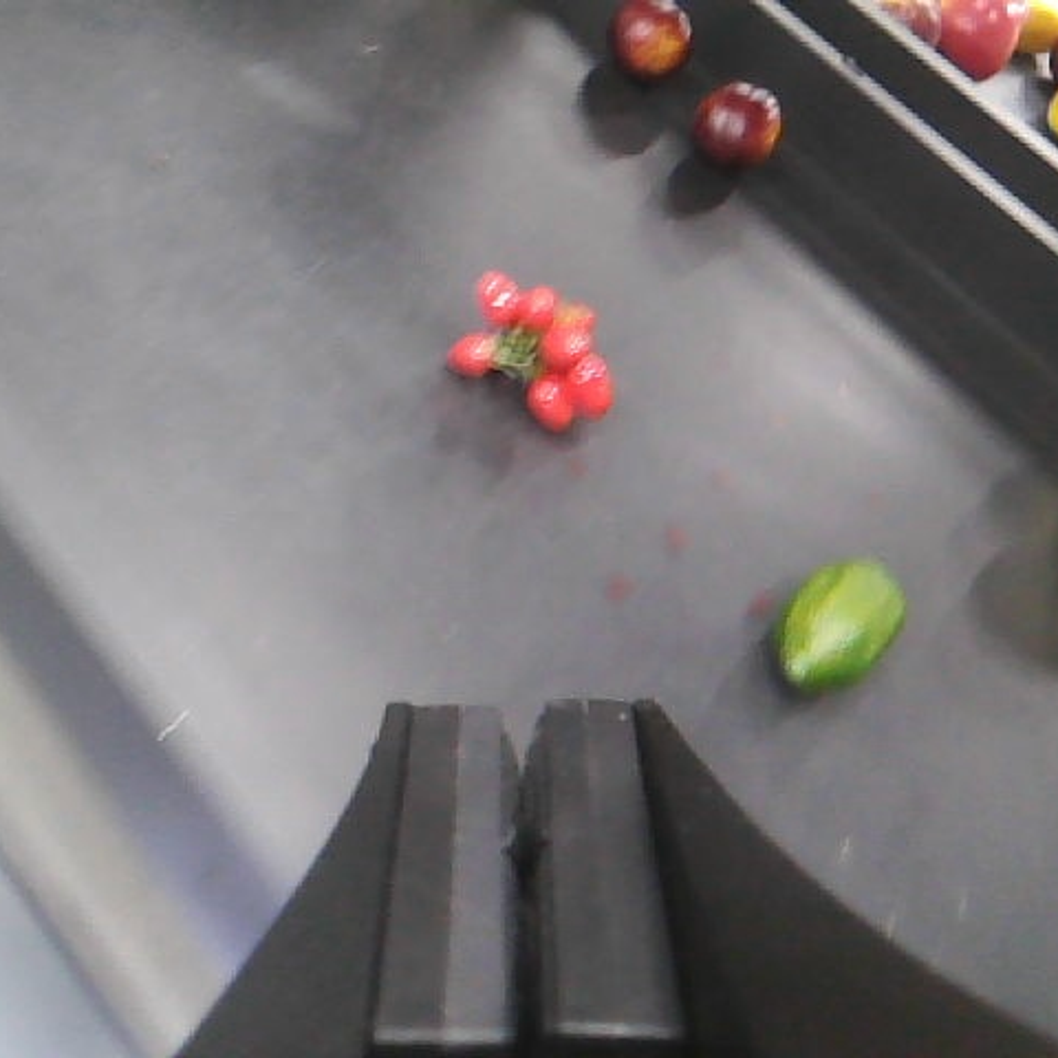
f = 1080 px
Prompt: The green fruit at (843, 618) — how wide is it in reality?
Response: That'd be about 4.9 centimetres.

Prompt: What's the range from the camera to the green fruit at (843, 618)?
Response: 52.0 centimetres or so.

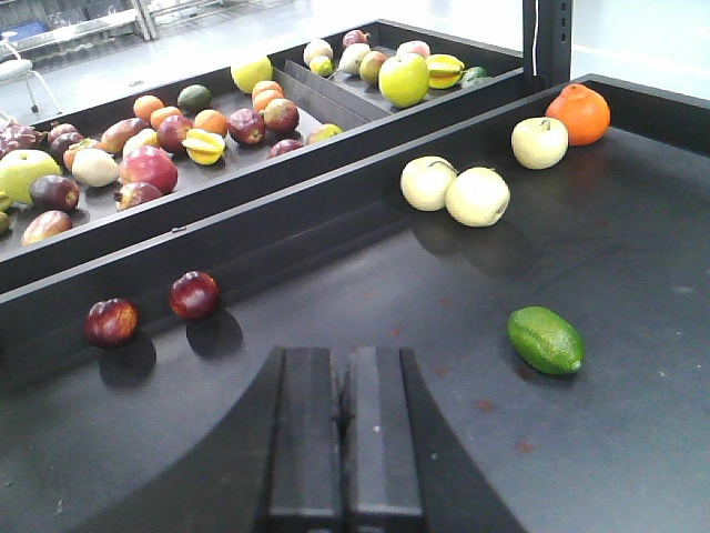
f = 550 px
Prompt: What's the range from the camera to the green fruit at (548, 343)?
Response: 52.1 centimetres or so.

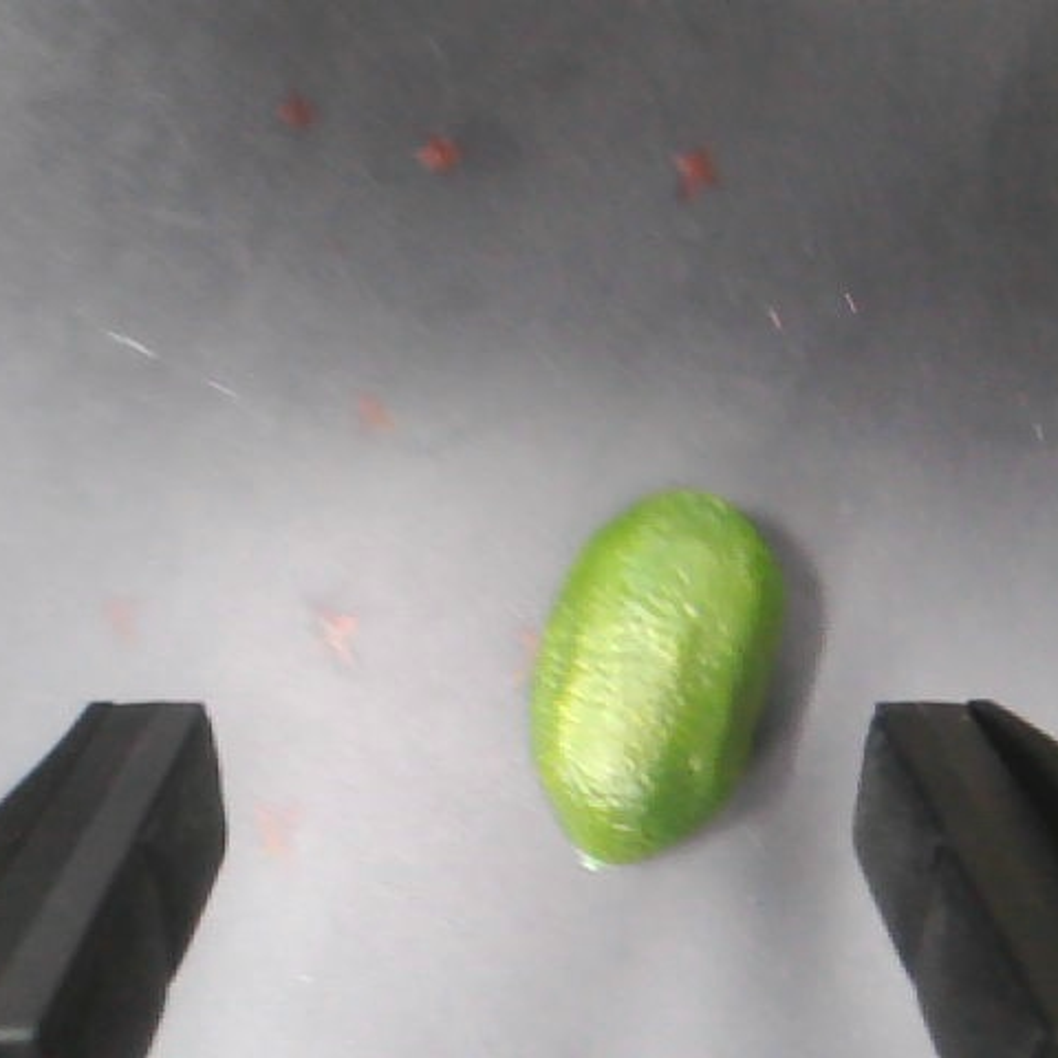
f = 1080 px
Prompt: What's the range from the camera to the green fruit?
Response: 22.3 centimetres or so.

